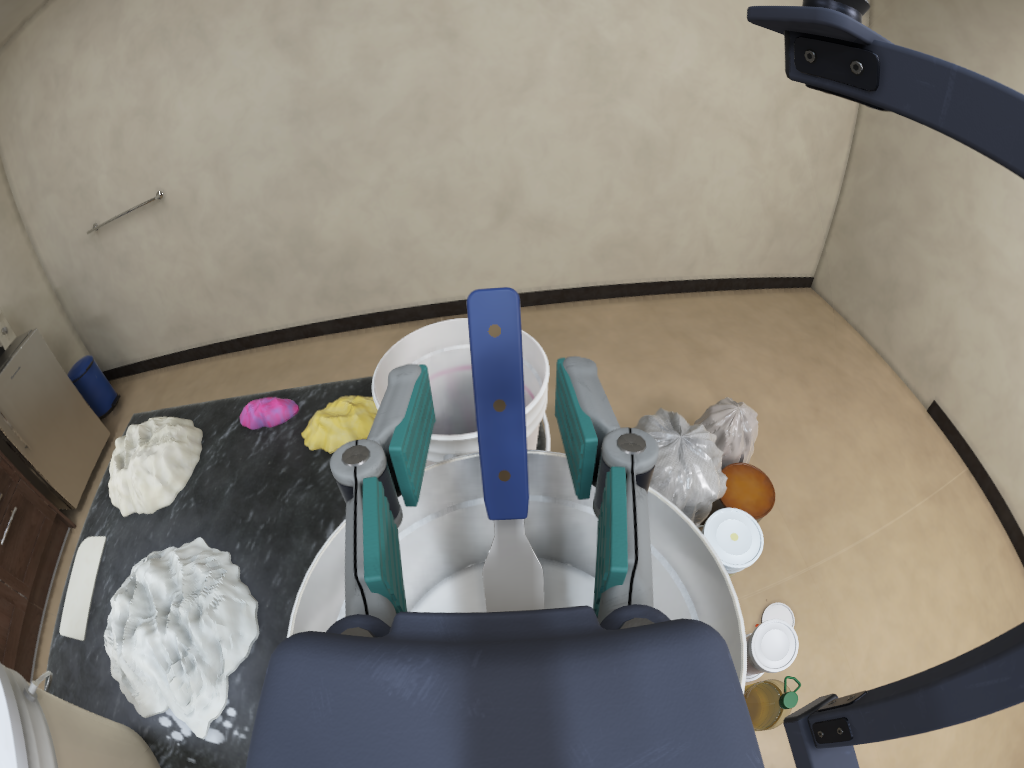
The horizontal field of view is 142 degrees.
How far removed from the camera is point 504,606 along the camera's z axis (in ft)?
0.713

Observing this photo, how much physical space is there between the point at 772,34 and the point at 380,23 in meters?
1.940

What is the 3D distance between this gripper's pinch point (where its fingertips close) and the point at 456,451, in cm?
18.0

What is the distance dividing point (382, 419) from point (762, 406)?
198.3 cm

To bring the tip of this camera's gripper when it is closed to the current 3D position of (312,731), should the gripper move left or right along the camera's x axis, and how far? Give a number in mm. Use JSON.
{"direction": "left", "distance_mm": 19}

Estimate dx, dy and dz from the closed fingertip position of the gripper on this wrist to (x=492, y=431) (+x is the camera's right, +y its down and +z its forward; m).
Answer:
(-0.003, 0.013, 0.059)

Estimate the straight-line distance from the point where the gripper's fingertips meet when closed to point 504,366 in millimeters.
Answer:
58

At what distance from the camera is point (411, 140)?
1596 mm

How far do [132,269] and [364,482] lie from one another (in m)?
2.751

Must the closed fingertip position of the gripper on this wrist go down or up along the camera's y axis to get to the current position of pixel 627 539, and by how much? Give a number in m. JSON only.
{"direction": "down", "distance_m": 0.022}

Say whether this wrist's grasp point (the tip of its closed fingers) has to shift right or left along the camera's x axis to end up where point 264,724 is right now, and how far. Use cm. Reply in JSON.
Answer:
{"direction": "left", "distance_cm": 2.7}

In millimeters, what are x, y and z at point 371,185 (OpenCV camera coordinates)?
(-658, -930, 1706)

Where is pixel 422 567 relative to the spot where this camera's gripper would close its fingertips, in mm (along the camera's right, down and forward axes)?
(-54, 114, 118)

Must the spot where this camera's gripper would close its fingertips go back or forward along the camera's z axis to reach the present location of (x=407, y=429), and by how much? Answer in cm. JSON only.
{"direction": "back", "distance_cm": 2.5}

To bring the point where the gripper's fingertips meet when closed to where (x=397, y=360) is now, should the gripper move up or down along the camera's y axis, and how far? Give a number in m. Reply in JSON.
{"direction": "up", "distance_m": 0.032}

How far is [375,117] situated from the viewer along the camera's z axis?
4.885 ft

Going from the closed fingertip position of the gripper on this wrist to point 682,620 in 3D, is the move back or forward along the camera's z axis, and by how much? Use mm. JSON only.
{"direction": "back", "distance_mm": 84}

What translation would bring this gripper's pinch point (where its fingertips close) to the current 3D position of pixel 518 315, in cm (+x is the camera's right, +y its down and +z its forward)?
(0.9, -4.1, 5.2)

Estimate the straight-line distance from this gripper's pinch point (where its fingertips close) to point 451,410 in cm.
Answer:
34.4

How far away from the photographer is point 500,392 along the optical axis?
0.632 feet
